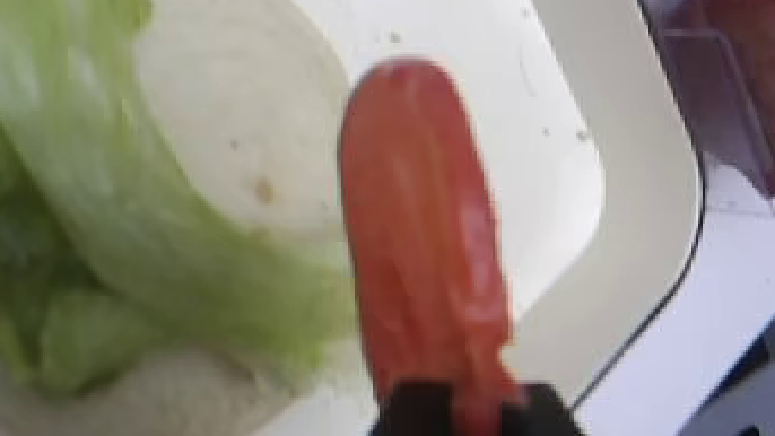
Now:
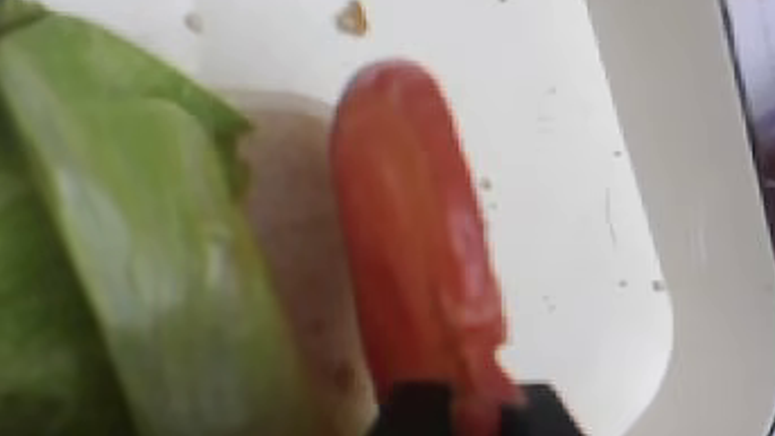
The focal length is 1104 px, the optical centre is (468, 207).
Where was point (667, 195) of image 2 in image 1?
[575, 48]
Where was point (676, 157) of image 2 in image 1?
[575, 10]
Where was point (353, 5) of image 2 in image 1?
out of view
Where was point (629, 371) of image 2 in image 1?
[561, 211]
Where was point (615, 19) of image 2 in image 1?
out of view
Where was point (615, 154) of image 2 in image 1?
[523, 14]
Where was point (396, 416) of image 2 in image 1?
on the gripper
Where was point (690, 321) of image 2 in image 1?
[615, 165]
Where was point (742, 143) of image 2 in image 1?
out of view
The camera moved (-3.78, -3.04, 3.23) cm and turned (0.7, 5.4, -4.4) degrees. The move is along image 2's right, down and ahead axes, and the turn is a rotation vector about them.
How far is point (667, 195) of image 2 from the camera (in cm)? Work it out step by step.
Same point in image 1: (575, 48)
Lens distortion: small
With the camera's turn undone = (575, 48) rotated by (-0.7, -5.4, 4.4) degrees = (482, 67)
Parallax in x = 482 - 667 = -185 px
Pixels from centre = 482 - 468 = 14 px
Depth = (focal length · move right - pixels from centre · move ahead) / parallax = (1104 · (-3.78) - 14 · 3.23) / (-185) = (-4173.12 - 45.22) / (-185) = -4218.34 / (-185) = 22.8 cm
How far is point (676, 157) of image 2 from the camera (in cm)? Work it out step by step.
Same point in image 1: (575, 10)
Lens distortion: small
With the camera's turn undone = (575, 10) rotated by (-0.7, -5.4, 4.4) degrees = (485, 30)
Parallax in x = 485 - 676 = -191 px
Pixels from centre = 485 - 468 = 17 px
Depth = (focal length · move right - pixels from centre · move ahead) / parallax = (1104 · (-3.78) - 17 · 3.23) / (-191) = (-4173.12 - 54.91) / (-191) = -4228.03 / (-191) = 22.1 cm
